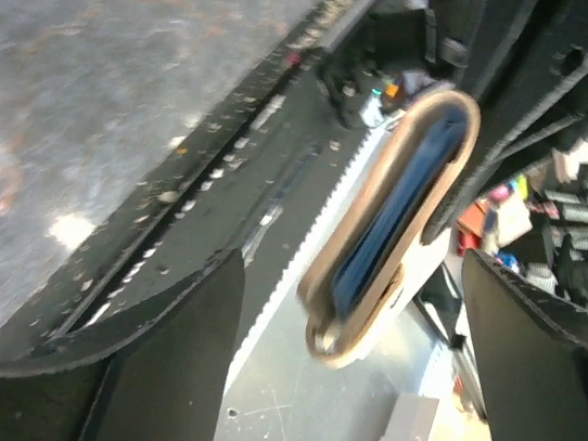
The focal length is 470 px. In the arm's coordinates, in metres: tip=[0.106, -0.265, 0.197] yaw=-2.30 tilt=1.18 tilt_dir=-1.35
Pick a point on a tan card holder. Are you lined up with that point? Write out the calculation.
Tan card holder: at (340, 344)
Where the gripper would land, going straight down: (69, 227)
Error right in the image ≈ -0.015 m, ignoring height (the point only appears right of the landing spot because of the viewpoint)
Error up in the image ≈ -0.023 m
Image right, in the arm's axes = (cos(yaw), sin(yaw)) = (cos(-2.30), sin(-2.30)) = (-0.666, -0.746)
Image up, in the arm's axes = (-sin(yaw), cos(yaw)) = (0.746, -0.666)
Move = error right × image right + error up × image up = -0.015 × (-0.666, -0.746) + (-0.023) × (0.746, -0.666) = (-0.007, 0.027) m
Goal = tip + move = (0.106, -0.265) + (-0.007, 0.027) = (0.099, -0.238) m
Length of the move = √((-0.007)² + 0.027²) = 0.028 m
Lined up (within 0.02 m)? 0.028 ≥ 0.02, so no
